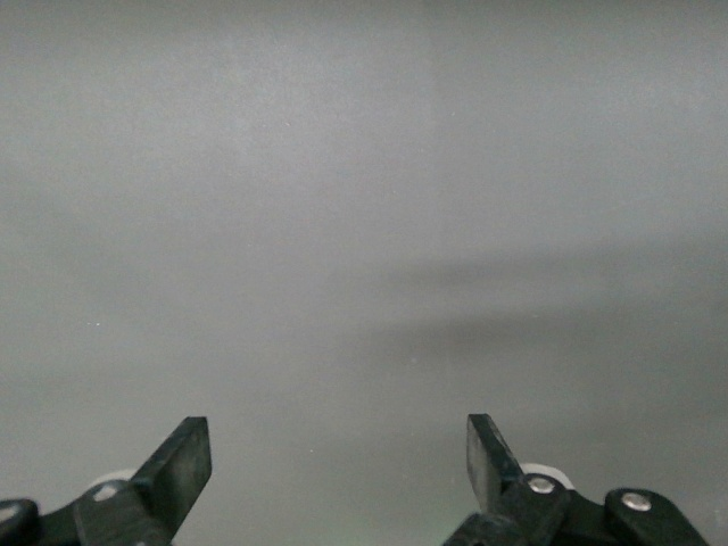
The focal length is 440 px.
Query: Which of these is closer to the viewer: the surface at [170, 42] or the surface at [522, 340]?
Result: the surface at [170, 42]
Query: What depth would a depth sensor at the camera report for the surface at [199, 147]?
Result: 48.7cm
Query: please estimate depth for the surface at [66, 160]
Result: 49.0cm
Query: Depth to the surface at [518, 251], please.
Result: 51.4cm
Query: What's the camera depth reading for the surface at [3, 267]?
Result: 51.9cm
